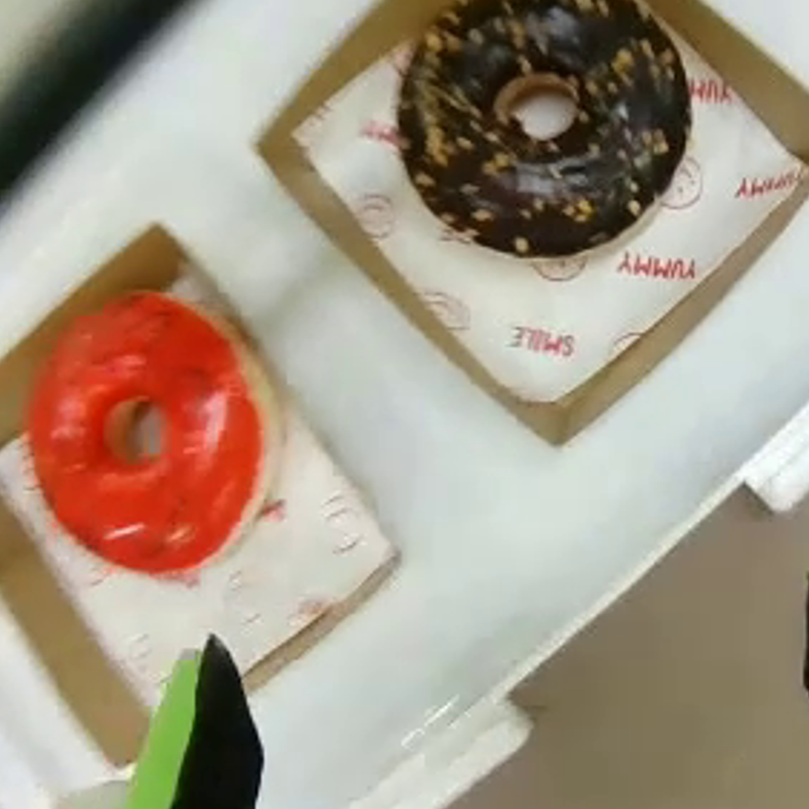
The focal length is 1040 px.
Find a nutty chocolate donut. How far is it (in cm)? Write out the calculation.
Location: (535, 32)
Edge pixels: (397, 114), (689, 114)
Span in the image = 689 − 397 = 292 px
Real span ≈ 9.0 cm
Depth = focal length × real span ÷ span in the image = 1040 × 9.0 ÷ 292 = 32.1 cm
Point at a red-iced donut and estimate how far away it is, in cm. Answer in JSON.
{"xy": [159, 509], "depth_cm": 32.2}
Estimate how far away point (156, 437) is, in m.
0.34
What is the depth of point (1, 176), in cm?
16.5
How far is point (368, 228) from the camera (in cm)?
34.9
